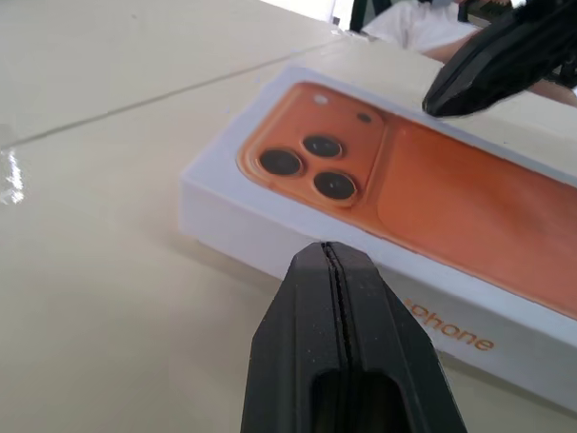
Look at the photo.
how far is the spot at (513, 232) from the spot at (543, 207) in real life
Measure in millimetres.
About 30 millimetres, straight-line.
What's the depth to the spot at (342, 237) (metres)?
I'd estimate 0.108 metres.
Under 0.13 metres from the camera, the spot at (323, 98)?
no
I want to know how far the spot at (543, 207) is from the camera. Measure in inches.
Maybe 5.6 inches.
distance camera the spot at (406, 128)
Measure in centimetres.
Maybe 16.4 centimetres.
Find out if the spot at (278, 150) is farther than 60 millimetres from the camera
yes
